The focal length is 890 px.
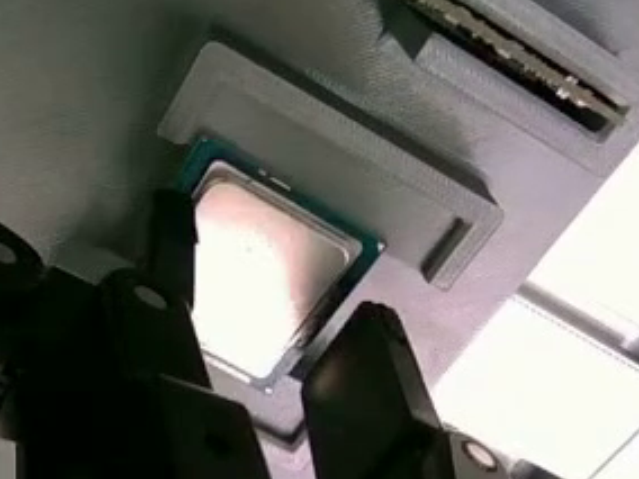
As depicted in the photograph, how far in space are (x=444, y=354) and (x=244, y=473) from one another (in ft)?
0.330

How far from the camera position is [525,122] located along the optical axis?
0.137 metres

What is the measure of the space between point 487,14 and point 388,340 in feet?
0.167

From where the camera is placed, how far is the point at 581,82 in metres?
0.136

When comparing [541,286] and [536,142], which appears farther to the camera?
[541,286]

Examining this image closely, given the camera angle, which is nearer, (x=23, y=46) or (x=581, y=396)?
(x=23, y=46)

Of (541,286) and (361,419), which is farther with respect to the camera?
(541,286)

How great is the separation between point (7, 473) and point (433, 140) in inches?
4.46

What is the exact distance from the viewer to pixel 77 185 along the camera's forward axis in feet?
0.522

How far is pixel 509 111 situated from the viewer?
13.6 centimetres

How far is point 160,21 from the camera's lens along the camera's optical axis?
149mm

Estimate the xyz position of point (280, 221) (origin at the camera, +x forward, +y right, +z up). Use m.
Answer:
(0.153, -0.007, 0.003)

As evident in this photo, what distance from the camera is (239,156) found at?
151 millimetres

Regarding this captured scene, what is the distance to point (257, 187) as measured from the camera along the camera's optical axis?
5.91 inches

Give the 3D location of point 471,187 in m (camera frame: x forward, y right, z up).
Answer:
(0.157, 0.025, 0.008)

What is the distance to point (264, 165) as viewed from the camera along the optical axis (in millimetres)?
152

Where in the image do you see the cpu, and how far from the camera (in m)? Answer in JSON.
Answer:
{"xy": [255, 277], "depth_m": 0.157}

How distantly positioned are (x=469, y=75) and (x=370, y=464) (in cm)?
5.8
